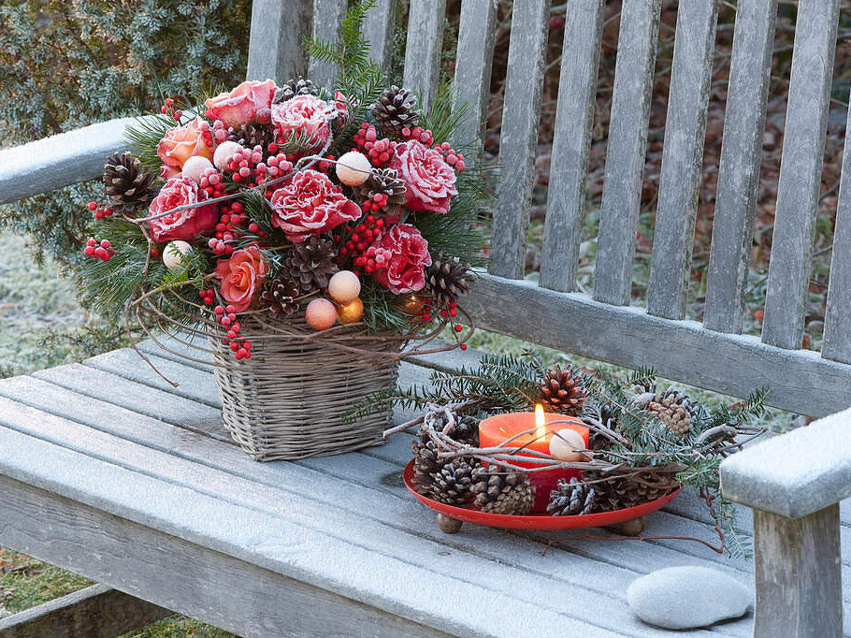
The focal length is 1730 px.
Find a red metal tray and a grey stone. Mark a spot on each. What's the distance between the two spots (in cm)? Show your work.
Red metal tray: pixel (536, 516), depth ≈ 160.8 cm
Grey stone: pixel (688, 598), depth ≈ 148.1 cm
Offset across the image ≈ 13.2 cm
Depth offset = 160.8 - 148.1 = 12.7 cm
Distance = √(offset across the image² + depth offset²) = √(13.2² + 12.7²) = 18.3 cm
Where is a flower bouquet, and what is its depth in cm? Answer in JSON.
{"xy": [295, 243], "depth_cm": 168.1}
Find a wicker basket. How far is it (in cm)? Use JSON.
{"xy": [302, 395], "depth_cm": 177.6}
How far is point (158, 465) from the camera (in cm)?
177.6
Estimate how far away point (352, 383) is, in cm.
179.8
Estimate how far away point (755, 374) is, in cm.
189.2
